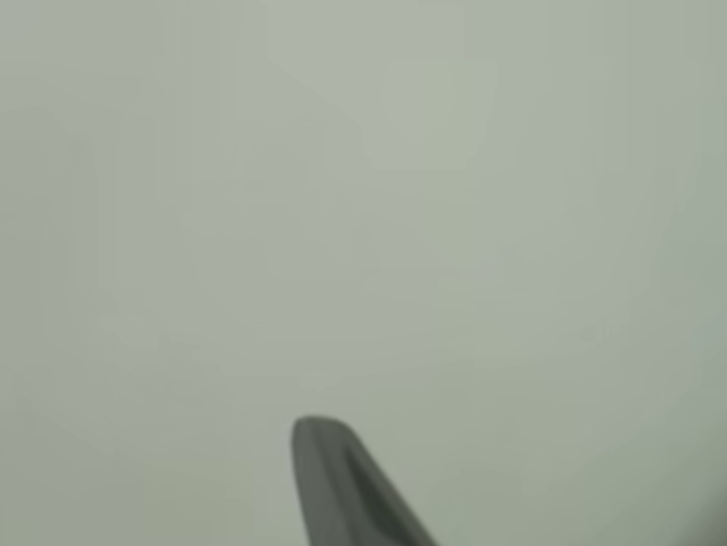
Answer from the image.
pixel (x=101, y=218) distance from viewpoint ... 20.0 inches
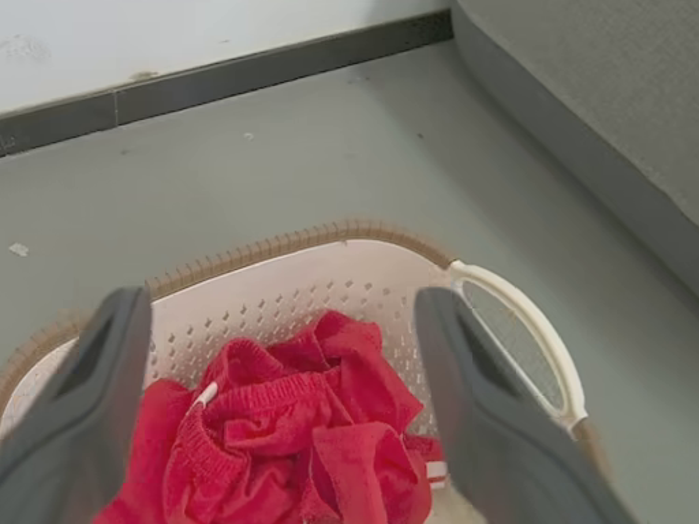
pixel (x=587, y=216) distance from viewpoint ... 26.7 inches
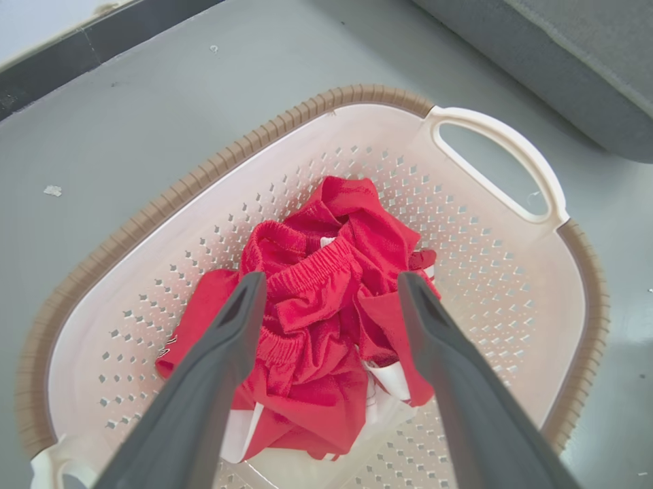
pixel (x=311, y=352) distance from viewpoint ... 7.9 inches
